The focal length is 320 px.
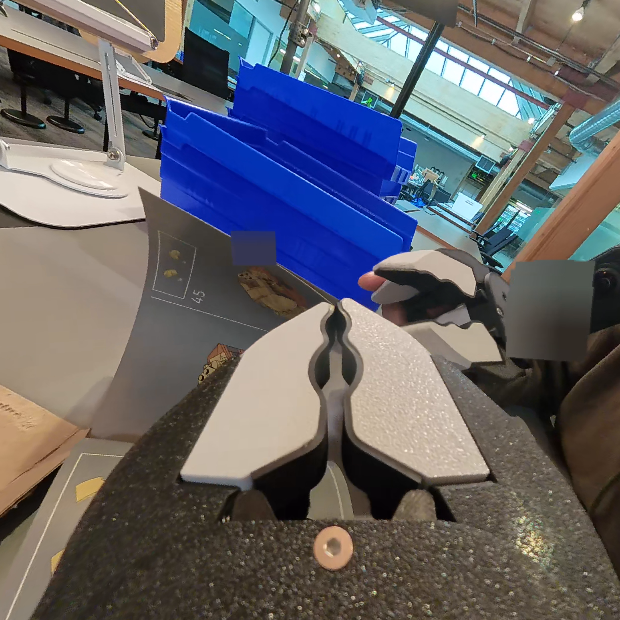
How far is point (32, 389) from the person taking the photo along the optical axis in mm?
187

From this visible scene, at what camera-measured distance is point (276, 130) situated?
0.542 metres

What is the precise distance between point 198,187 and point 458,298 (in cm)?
30.0

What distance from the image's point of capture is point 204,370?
0.626ft

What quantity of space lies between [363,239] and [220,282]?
0.196m

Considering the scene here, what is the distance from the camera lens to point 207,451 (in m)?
0.069

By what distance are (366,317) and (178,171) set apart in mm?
344

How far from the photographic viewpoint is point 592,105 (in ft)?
15.062

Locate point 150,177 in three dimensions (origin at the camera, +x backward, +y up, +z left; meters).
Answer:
(-0.512, 0.193, 0.231)

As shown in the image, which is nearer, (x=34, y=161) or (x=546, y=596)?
(x=546, y=596)

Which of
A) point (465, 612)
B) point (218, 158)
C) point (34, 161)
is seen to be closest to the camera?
point (465, 612)

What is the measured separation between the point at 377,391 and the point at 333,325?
0.143 ft

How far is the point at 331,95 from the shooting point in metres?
0.491

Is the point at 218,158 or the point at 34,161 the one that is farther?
the point at 34,161

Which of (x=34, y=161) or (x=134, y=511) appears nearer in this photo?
(x=134, y=511)

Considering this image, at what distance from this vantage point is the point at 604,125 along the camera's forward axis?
4050mm

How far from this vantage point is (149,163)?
574 millimetres

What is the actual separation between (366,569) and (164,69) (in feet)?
12.482

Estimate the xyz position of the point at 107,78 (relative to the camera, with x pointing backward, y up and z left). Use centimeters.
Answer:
(-43.4, 28.0, 24.2)

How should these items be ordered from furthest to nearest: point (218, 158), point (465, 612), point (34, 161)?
1. point (34, 161)
2. point (218, 158)
3. point (465, 612)

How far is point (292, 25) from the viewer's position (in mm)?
739

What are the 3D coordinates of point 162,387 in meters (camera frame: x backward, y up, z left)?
(-0.197, -0.047, 0.086)

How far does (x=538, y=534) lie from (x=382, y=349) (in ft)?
0.182
